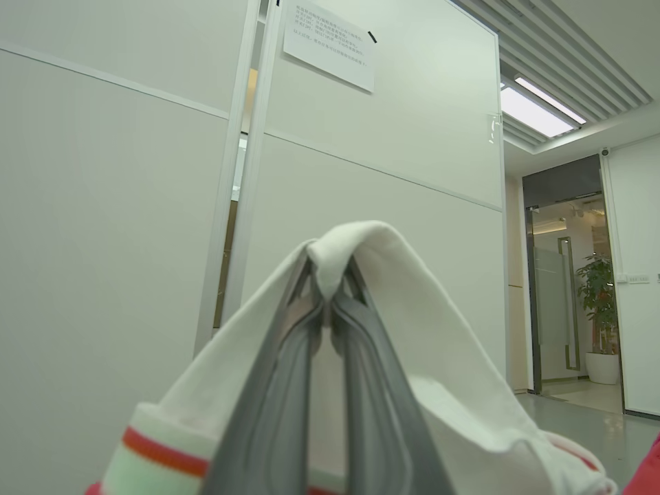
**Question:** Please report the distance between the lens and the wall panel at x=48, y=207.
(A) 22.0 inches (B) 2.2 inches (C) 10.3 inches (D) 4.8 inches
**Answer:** A

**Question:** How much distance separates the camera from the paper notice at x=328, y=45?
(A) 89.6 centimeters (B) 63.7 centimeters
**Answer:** A

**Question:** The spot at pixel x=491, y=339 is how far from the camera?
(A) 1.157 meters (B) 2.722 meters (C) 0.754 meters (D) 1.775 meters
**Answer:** A

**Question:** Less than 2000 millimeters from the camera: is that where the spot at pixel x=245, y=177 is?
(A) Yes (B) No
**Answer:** A

